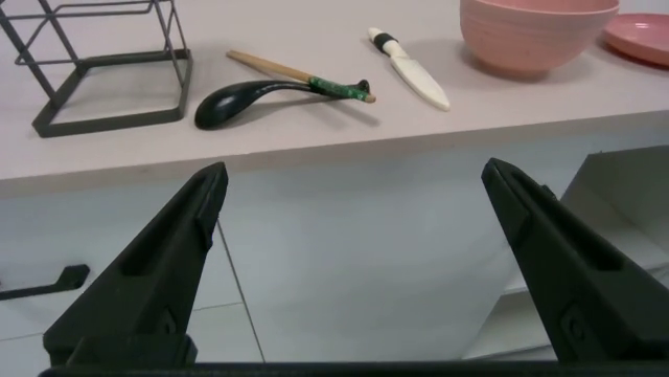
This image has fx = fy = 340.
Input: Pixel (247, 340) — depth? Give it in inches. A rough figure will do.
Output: 19 in.
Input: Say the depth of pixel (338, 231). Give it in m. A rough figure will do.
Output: 0.36 m.
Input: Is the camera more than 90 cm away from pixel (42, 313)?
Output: No.
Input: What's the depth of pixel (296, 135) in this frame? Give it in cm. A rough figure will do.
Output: 28 cm.
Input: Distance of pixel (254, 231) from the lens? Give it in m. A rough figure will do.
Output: 0.34 m.
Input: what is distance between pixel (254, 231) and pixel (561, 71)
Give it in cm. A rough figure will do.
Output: 38 cm.
